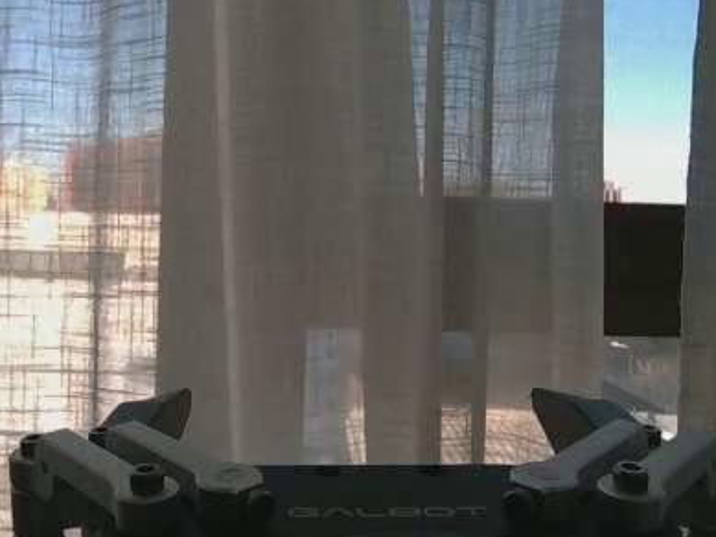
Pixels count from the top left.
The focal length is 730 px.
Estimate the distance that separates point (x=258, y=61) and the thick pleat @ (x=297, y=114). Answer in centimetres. 33.7 cm
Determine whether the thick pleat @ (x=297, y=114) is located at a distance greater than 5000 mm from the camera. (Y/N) N
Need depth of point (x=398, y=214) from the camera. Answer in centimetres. 377.0 cm
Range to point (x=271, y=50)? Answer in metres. 3.669 m
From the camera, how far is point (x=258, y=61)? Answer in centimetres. 366.7 cm
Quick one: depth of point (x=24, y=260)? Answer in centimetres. 361.2 cm
